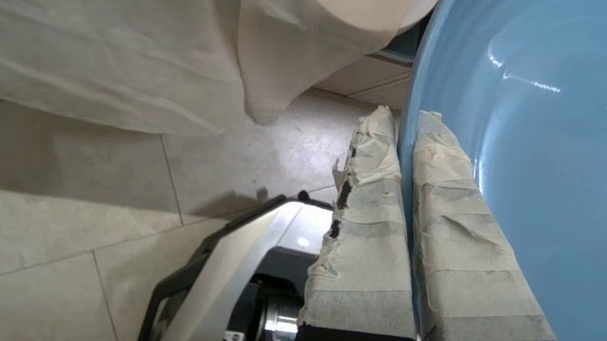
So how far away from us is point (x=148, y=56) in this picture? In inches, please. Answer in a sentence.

From the lens, point (x=148, y=56) is about 26.8 inches away.

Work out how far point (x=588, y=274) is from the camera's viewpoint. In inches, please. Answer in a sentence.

The distance from the camera to point (x=588, y=274) is 6.1 inches.

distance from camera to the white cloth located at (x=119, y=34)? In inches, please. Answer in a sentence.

The depth of the white cloth located at (x=119, y=34) is 25.4 inches.

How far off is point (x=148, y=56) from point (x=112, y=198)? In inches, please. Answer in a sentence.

In the real scene, point (x=112, y=198) and point (x=148, y=56) are separated by 16.7 inches, point to point.

